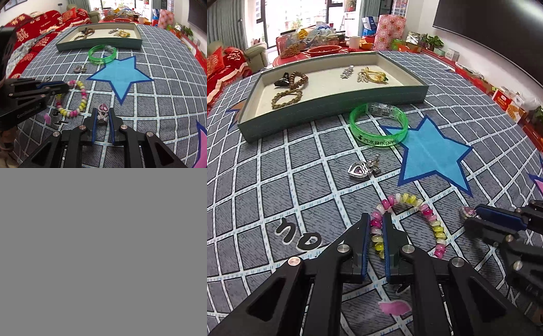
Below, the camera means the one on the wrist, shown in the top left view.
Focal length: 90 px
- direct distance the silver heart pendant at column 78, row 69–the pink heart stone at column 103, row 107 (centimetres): 11.4
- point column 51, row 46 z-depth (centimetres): 35.2
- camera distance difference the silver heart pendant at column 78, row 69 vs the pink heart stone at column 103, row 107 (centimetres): 7.0
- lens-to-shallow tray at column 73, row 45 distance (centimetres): 25.2
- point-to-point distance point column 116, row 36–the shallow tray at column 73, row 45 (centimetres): 15.8
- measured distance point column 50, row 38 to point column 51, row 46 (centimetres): 80.3
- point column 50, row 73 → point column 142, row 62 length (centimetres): 24.5
